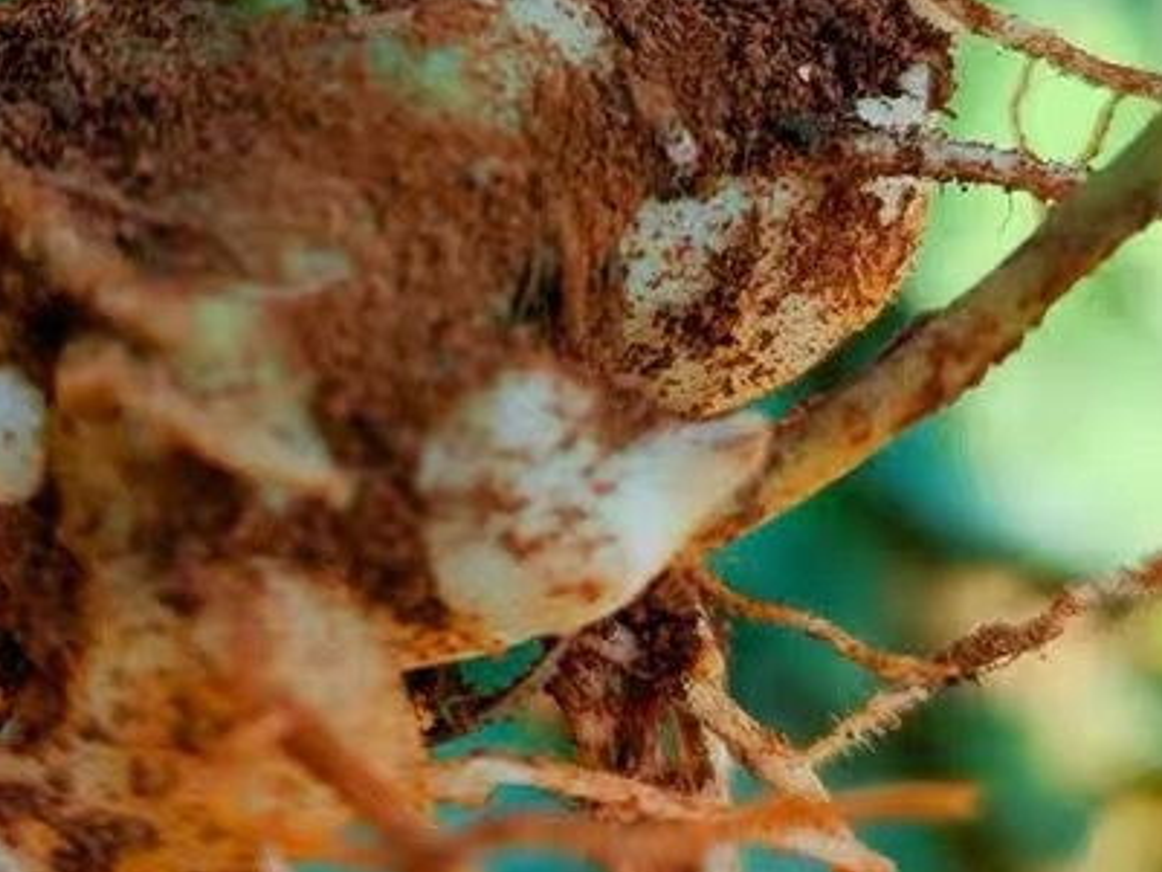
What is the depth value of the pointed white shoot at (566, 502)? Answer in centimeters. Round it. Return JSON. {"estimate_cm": 23}
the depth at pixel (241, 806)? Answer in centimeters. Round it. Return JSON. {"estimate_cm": 23}
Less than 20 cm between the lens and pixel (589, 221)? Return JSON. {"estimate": false}
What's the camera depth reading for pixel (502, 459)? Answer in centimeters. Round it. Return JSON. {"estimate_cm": 23}
